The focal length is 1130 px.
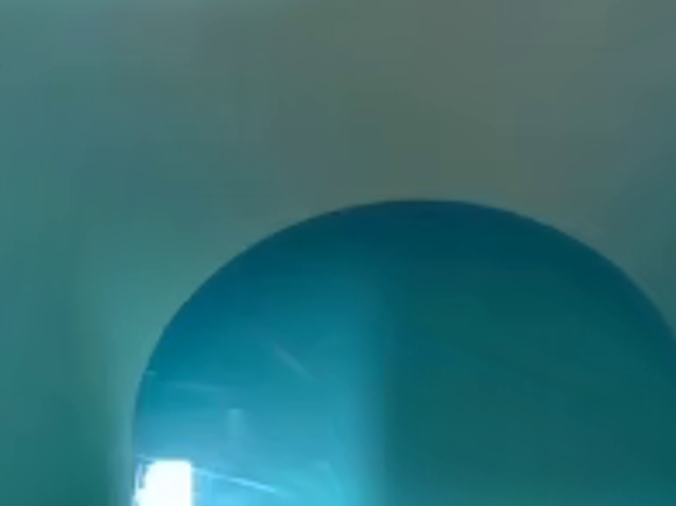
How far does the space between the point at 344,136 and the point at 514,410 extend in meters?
0.023

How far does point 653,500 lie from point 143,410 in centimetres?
3.7

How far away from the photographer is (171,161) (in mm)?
71

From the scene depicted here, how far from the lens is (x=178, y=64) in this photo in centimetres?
6.9

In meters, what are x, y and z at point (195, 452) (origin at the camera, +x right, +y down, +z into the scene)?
(-0.010, 0.014, 0.080)

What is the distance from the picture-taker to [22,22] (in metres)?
0.069

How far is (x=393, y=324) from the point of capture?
0.075 m

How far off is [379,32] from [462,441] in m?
0.029

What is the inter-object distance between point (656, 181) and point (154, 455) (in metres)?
0.039

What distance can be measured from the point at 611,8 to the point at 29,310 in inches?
1.65

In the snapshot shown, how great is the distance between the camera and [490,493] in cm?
8.0

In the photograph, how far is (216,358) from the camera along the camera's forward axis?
0.077 m

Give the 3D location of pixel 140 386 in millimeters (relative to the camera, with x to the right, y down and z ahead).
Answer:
(-13, 9, 78)

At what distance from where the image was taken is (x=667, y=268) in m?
0.072

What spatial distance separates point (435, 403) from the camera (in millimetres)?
77

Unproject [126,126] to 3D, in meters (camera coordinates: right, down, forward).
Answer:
(-0.013, -0.008, 0.070)

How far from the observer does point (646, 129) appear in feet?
0.225
